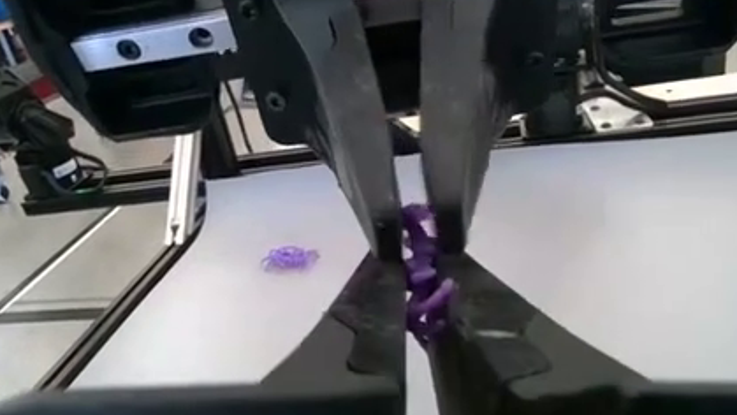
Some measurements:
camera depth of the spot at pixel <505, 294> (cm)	8.2
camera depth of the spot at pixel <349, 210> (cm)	53.3
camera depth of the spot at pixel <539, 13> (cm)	11.5
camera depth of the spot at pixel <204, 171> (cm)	62.5
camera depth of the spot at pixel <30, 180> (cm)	66.9
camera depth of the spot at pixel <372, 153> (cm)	11.5
